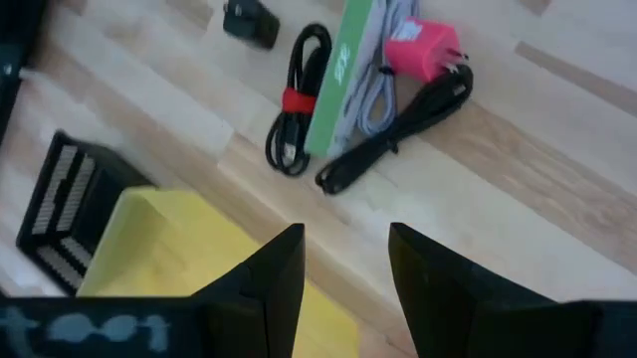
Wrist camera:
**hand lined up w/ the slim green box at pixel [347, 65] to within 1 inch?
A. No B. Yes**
A. No

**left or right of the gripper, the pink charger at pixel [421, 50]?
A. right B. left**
A. right

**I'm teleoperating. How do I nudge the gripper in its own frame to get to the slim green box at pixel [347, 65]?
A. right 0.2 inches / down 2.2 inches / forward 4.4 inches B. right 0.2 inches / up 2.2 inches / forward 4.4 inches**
B. right 0.2 inches / up 2.2 inches / forward 4.4 inches

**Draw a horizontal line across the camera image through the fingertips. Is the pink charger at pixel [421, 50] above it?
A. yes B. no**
A. yes

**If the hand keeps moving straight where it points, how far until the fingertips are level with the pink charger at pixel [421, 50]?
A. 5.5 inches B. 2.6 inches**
A. 5.5 inches

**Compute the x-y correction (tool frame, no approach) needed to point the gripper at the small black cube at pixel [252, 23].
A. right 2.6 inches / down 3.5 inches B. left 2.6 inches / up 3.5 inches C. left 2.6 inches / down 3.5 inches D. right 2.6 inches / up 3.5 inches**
B. left 2.6 inches / up 3.5 inches

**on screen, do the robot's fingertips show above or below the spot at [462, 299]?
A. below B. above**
B. above

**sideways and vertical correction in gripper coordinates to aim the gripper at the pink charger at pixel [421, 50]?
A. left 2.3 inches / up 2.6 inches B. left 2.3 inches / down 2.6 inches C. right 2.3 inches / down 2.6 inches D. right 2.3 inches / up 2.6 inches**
D. right 2.3 inches / up 2.6 inches

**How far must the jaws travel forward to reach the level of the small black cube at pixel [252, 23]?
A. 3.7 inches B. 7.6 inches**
B. 7.6 inches

